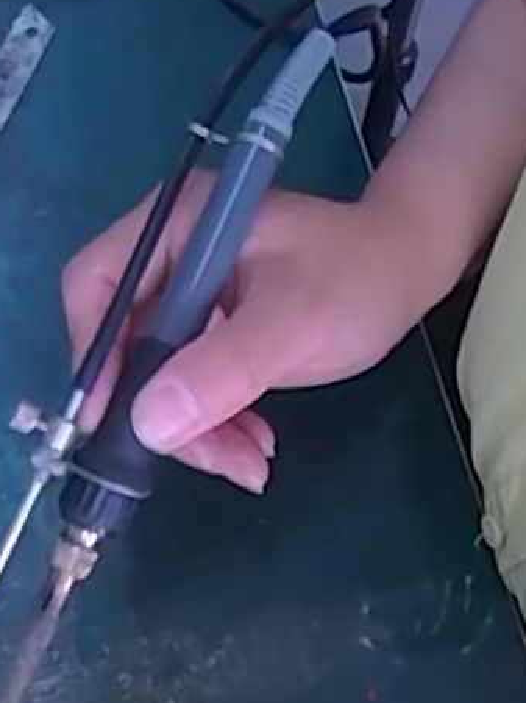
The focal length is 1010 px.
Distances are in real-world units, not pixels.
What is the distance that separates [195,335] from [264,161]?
50 millimetres

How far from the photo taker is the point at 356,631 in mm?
329

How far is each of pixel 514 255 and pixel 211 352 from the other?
9.9cm

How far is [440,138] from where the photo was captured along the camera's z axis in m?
0.34

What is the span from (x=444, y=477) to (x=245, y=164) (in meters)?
0.20

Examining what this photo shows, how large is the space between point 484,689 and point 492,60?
8.17 inches

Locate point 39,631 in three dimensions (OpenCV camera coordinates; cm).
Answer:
(-5.9, 7.4, 26.1)

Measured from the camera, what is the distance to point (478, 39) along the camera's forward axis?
0.37 m

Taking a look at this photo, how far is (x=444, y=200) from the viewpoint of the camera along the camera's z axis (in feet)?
1.04

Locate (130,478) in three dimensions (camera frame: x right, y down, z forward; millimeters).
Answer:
(-35, 33, 259)

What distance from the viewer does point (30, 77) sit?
0.41 meters

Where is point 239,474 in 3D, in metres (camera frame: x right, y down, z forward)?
(-0.007, 0.034, 0.283)

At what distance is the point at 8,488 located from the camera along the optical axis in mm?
337

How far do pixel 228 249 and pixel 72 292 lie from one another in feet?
0.14

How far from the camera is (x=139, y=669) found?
1.037ft

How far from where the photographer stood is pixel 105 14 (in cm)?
43.6

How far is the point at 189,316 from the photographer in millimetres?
268

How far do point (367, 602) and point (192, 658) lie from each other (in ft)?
0.20
